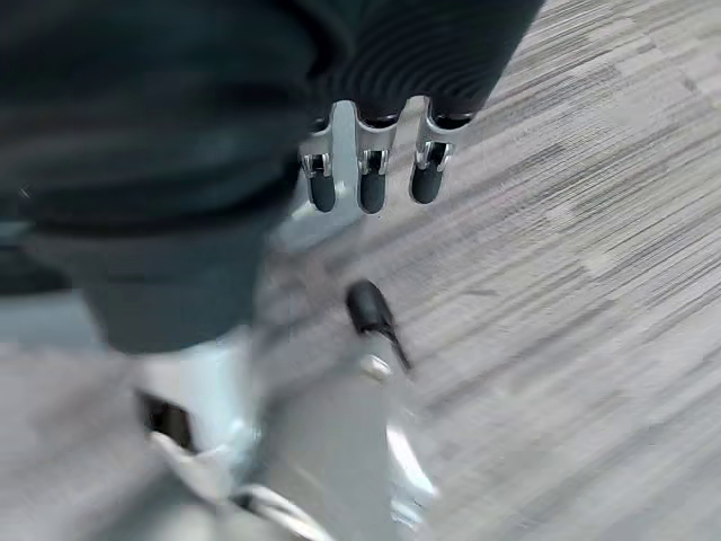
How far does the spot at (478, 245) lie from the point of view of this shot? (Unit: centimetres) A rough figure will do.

63 cm.

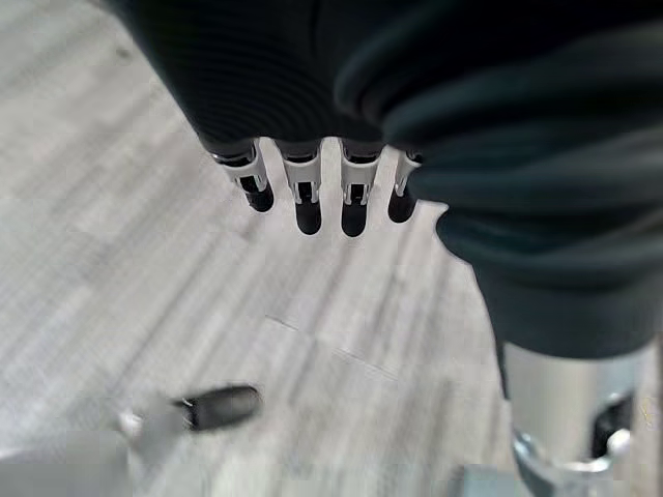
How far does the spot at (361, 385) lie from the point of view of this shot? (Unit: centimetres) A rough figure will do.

59 cm.

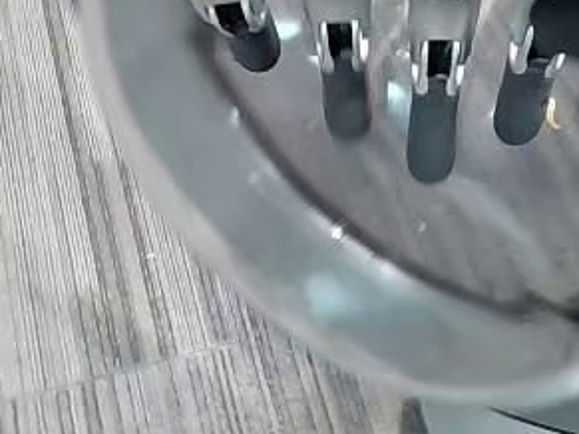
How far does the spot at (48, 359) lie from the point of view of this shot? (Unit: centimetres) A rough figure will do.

54 cm.

